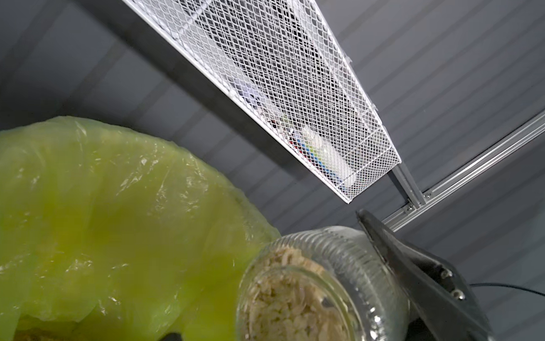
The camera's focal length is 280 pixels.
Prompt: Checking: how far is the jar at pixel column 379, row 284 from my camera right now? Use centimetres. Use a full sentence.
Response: The distance from the camera to the jar at pixel column 379, row 284 is 10.7 centimetres.

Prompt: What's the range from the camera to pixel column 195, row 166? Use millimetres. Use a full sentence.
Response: The z-distance from the camera to pixel column 195, row 166 is 294 millimetres.

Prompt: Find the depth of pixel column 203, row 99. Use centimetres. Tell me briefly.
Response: Pixel column 203, row 99 sits 41.7 centimetres from the camera.

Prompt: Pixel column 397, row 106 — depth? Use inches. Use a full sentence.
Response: From where the picture was taken, pixel column 397, row 106 is about 19.6 inches away.

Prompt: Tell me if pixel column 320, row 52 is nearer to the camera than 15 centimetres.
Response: no

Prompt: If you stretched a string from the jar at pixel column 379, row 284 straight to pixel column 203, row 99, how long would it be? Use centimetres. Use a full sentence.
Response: Pixel column 203, row 99 lies at a distance from the jar at pixel column 379, row 284 of about 36.4 centimetres.

